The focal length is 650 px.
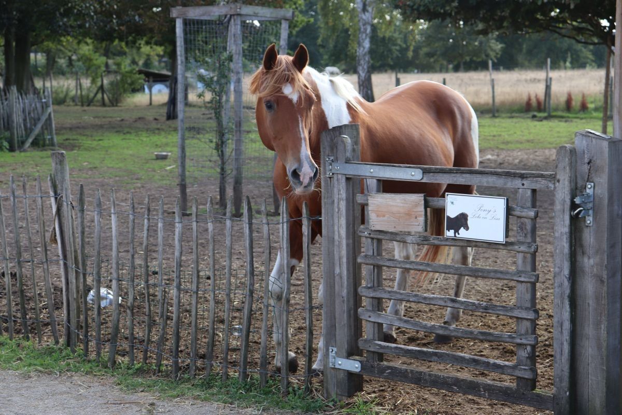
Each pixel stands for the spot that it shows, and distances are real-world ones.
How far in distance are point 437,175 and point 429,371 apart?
1.05 meters

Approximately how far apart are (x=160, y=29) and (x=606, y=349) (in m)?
23.5

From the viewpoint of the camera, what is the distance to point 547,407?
313 cm

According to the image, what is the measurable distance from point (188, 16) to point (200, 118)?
1.71 meters

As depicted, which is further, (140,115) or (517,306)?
(140,115)

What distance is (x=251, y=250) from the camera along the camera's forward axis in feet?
12.9

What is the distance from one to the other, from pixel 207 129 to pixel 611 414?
7.61 meters

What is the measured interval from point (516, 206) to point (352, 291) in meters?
1.06

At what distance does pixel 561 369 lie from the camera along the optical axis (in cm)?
304

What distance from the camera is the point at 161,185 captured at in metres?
11.5

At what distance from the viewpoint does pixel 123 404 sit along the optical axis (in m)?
3.76

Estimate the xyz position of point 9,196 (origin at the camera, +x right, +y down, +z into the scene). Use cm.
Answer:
(-233, -8, 502)

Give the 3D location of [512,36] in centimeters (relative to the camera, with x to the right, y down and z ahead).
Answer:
(1587, -1346, 5131)

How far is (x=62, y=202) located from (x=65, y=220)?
141 millimetres

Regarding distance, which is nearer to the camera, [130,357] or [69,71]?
[130,357]

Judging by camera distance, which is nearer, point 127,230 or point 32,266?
point 32,266

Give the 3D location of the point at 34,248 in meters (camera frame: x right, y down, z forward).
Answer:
(-3.14, 0.46, 7.41)

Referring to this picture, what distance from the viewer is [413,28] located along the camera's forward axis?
76.9 feet

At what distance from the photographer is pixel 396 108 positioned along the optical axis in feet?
16.9

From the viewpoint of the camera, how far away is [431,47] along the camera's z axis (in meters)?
52.5

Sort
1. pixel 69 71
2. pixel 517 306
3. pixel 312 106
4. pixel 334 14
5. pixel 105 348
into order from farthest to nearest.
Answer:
pixel 69 71, pixel 334 14, pixel 105 348, pixel 312 106, pixel 517 306

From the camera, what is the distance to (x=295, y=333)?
496 centimetres

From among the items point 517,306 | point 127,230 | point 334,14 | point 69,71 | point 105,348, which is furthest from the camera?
point 69,71
